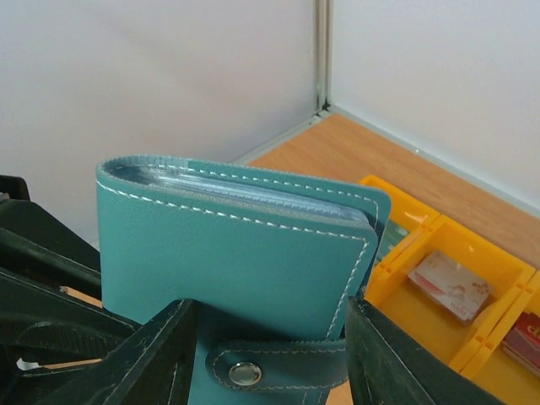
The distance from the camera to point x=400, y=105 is 65.8 centimeters.
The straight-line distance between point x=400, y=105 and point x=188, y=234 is 67.1 centimeters.
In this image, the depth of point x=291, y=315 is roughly 9.3 centimeters.
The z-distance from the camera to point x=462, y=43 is 50.2 centimeters.
